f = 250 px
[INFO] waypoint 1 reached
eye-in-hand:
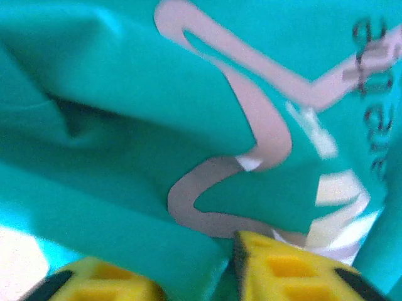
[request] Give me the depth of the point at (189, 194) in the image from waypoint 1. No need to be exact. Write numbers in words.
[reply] nine centimetres
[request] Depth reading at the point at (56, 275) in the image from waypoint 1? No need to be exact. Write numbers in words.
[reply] six centimetres
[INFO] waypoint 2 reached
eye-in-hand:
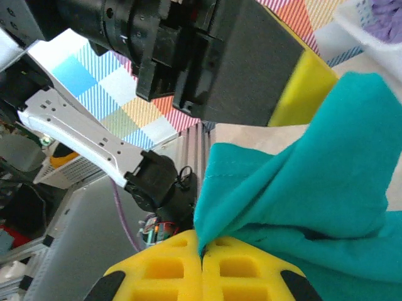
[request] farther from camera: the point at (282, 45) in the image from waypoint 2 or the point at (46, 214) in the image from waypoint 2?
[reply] the point at (46, 214) in the image from waypoint 2
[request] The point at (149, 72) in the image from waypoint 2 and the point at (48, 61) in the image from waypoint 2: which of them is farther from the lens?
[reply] the point at (48, 61) in the image from waypoint 2
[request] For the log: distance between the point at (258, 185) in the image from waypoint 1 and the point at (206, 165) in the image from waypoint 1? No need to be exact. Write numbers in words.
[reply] two centimetres
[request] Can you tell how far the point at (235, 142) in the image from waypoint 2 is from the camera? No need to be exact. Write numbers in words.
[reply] fifty-six centimetres
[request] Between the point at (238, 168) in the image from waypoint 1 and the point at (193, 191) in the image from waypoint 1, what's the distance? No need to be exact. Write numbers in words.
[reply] two centimetres
